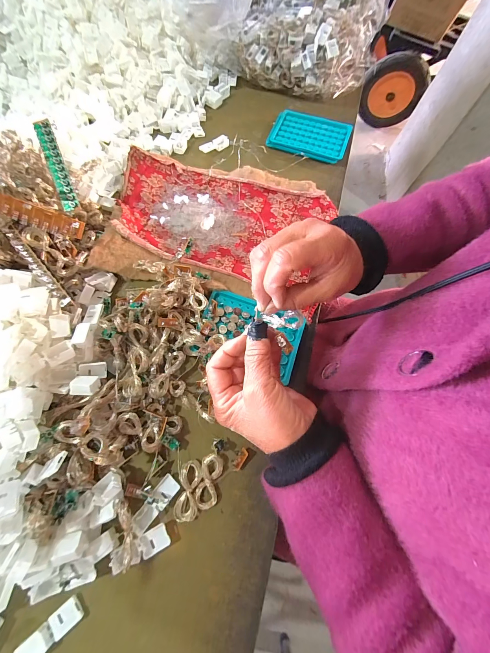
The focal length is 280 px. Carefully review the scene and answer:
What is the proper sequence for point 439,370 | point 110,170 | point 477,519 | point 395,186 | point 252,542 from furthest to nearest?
point 395,186, point 110,170, point 252,542, point 439,370, point 477,519

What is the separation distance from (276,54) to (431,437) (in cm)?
64.1

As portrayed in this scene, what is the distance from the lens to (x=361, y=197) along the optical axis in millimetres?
1326

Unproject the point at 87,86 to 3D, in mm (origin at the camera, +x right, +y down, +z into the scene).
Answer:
(-276, -421, 432)

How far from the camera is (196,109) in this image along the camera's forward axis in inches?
18.90

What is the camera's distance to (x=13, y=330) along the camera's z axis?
0.27 metres

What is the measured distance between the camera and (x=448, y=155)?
37.80 inches

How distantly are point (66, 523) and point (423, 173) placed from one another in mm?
1379

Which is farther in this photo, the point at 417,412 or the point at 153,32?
the point at 153,32

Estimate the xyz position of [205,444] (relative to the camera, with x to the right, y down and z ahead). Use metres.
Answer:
(-0.047, 0.130, 0.322)

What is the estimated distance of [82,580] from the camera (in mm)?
263

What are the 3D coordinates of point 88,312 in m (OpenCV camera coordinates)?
(-0.187, -0.019, 0.319)

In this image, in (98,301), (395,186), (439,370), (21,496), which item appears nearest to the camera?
(439,370)

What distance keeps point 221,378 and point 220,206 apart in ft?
0.92

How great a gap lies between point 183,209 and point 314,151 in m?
0.26

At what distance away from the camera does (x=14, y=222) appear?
0.986ft

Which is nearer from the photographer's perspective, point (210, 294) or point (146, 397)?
point (146, 397)

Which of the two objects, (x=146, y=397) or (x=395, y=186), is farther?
(x=395, y=186)

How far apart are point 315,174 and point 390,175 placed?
113.6 cm

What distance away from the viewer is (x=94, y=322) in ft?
1.03

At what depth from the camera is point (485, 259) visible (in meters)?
0.23

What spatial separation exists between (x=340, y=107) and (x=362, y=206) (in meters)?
0.85

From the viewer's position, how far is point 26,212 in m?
0.30
